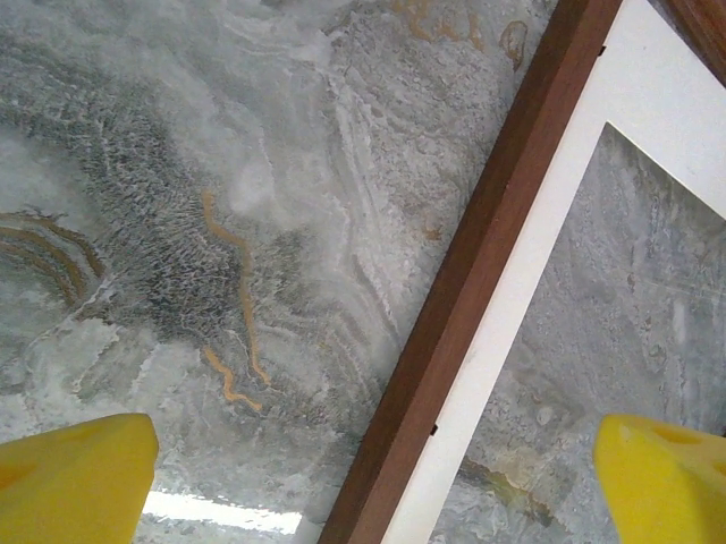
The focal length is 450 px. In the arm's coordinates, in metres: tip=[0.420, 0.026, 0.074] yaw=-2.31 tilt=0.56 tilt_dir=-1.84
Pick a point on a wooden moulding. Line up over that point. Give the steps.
Wooden moulding: pixel (571, 45)
Where the gripper would land: (286, 350)
Offset right in the image ≈ 0.102 m
Offset up in the image ≈ 0.100 m
Image right, in the arm's axes = (cos(yaw), sin(yaw)) = (cos(-2.31), sin(-2.31)) = (-0.674, -0.739)
Image up, in the arm's axes = (-sin(yaw), cos(yaw)) = (0.739, -0.674)
Move = offset right × image right + offset up × image up = 0.102 × (-0.674, -0.739) + 0.100 × (0.739, -0.674) = (0.005, -0.143) m
Goal = tip + move = (0.420, 0.026) + (0.005, -0.143) = (0.425, -0.117) m
Distance to move = √(0.005² + (-0.143)²) = 0.143 m
Lined up before the move (within 0.02 m)? 0.143 ≥ 0.02, so no
